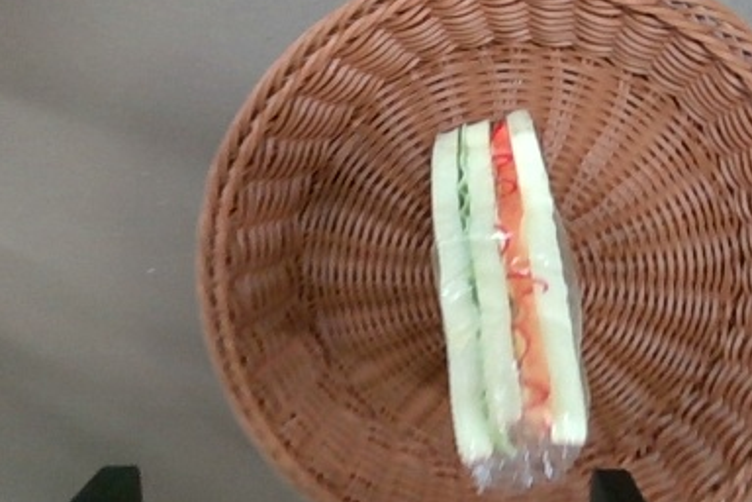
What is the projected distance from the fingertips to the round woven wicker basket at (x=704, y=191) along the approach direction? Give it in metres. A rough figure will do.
0.20
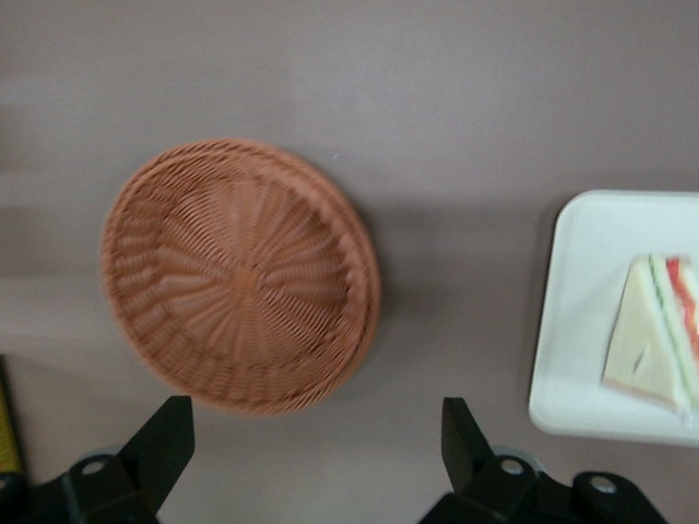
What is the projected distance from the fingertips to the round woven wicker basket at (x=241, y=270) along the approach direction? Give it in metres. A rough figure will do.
0.31
